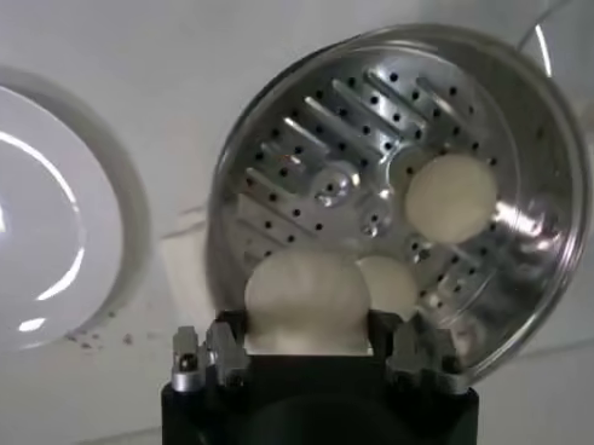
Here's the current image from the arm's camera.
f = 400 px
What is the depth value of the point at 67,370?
About 51.8 cm.

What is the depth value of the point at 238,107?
About 46.1 cm.

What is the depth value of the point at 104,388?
About 53.4 cm.

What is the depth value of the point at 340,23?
About 45.3 cm.

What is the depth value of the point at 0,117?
About 41.0 cm.

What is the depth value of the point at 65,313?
About 48.4 cm.

